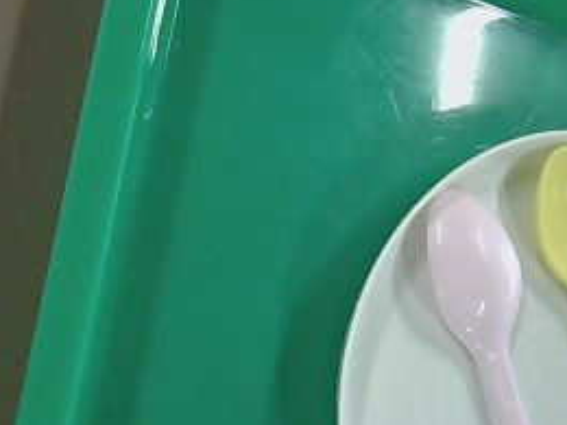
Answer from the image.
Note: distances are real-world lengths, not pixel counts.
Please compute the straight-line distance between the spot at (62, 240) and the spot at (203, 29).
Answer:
8.8 cm
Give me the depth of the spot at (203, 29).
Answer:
Around 33.2 cm.
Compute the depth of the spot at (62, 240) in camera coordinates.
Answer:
29.1 cm.
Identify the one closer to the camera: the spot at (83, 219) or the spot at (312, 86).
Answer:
The spot at (83, 219), by the look of it.
